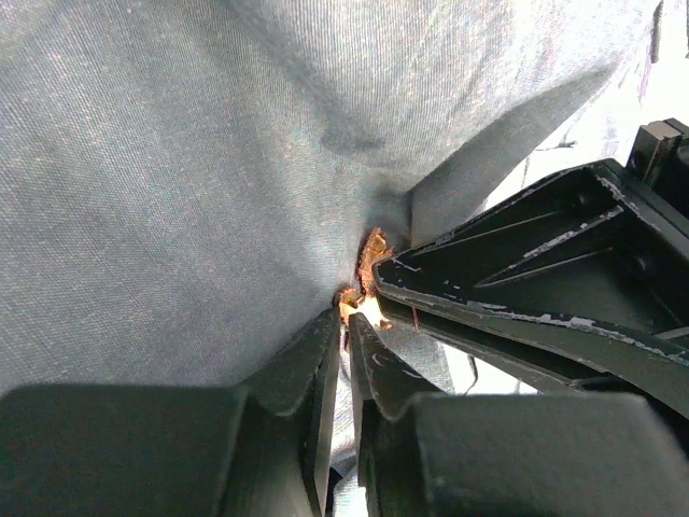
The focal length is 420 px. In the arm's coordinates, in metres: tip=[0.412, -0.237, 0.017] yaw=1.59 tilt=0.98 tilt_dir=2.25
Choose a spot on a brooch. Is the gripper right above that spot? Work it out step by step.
Brooch: pixel (371, 253)
Spot straight below the gripper: (340, 316)
Gap right in the image ~ 0.016 m
Gap up in the image ~ 0.020 m
Image right, in the arm's axes = (cos(yaw), sin(yaw)) = (cos(1.59), sin(1.59)) = (-0.019, 1.000)
Image up, in the arm's axes = (-sin(yaw), cos(yaw)) = (-1.000, -0.019)
Move = gap right * image right + gap up * image up = 0.016 * (-0.019, 1.000) + 0.020 * (-1.000, -0.019) = (-0.020, 0.016) m
New position = tip + move = (0.412, -0.237) + (-0.020, 0.016) = (0.392, -0.221) m
Distance to move = sqrt((-0.020)**2 + 0.016**2) = 0.026 m
Lined up (within 0.02 m)? 0.026 >= 0.02, so no
